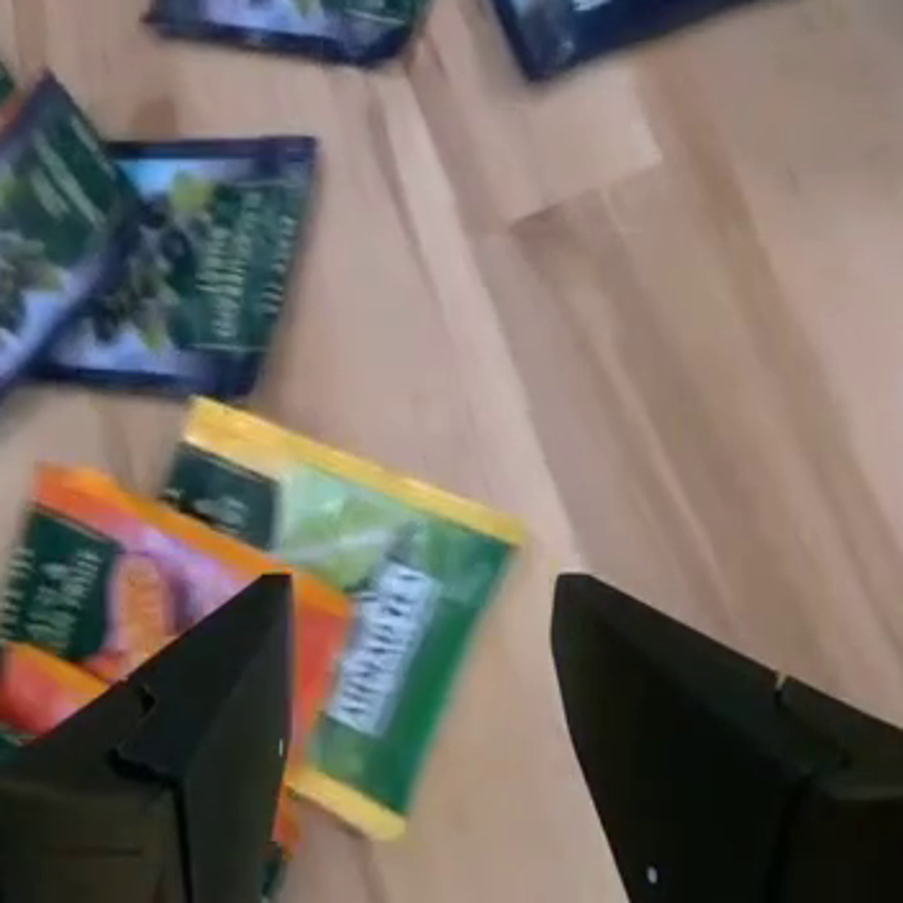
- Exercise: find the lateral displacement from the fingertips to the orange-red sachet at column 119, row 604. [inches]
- 2.4 inches left
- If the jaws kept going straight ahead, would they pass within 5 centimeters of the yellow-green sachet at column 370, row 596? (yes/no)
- yes
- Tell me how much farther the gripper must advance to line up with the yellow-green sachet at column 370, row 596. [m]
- 0.047 meters
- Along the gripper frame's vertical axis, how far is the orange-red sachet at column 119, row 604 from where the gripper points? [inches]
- 1.3 inches down
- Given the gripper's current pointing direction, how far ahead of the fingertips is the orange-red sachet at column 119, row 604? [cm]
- 5.5 centimeters
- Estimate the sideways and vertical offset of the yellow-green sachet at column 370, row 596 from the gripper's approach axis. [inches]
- 0.3 inches left, 1.0 inches down
